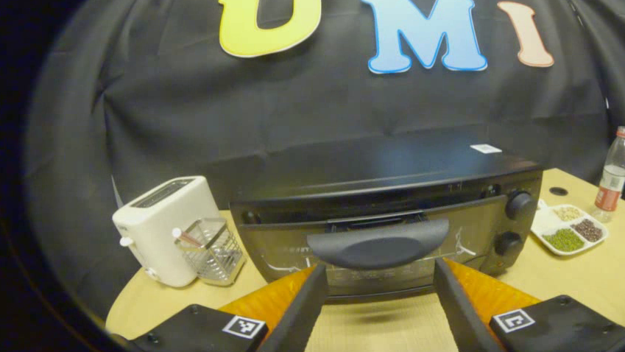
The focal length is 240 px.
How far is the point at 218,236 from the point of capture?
1.200 feet

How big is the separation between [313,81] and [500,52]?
58.3cm

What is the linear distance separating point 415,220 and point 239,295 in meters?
0.339

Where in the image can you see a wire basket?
(210, 251)

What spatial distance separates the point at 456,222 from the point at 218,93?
2.139 feet

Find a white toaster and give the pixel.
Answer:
(157, 228)

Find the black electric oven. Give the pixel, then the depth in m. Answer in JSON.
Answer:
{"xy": [386, 184], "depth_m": 0.220}

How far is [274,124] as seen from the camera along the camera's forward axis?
607 mm

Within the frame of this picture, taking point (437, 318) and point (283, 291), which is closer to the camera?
point (283, 291)

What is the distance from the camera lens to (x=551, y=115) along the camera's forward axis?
1.439 ft

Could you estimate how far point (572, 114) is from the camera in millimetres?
405

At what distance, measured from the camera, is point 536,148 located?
48.0cm

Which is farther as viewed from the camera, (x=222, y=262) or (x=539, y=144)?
(x=539, y=144)

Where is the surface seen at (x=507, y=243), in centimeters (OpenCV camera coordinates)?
(23.2, 10.5, 20.7)

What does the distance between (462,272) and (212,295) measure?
0.418 meters

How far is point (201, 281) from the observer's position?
396mm

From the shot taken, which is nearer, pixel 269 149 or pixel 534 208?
pixel 534 208

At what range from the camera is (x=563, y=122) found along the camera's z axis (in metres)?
0.426

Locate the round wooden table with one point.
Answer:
(607,274)

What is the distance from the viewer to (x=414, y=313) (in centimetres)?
24.9

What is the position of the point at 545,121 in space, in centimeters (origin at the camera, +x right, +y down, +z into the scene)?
(72.2, -18.6, 45.1)

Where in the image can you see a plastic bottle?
[613,174]
